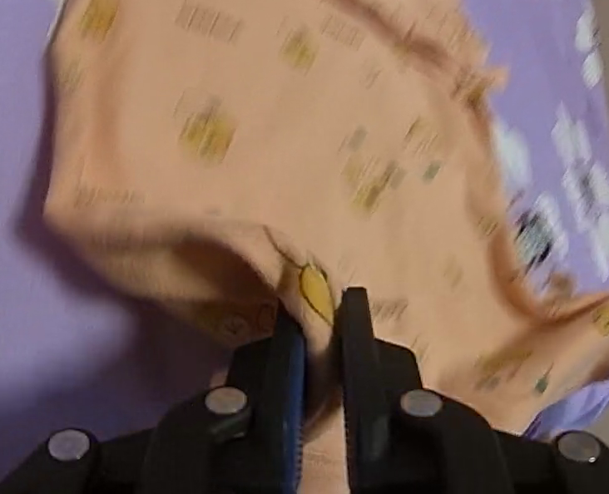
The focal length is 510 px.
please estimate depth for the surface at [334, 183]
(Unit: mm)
about 243 mm
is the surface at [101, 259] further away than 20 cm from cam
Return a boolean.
false
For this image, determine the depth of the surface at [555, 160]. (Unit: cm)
about 56.3 cm
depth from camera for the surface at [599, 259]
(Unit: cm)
about 59.1 cm
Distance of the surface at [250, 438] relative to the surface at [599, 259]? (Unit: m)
about 0.647 m
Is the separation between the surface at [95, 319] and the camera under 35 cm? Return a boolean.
true
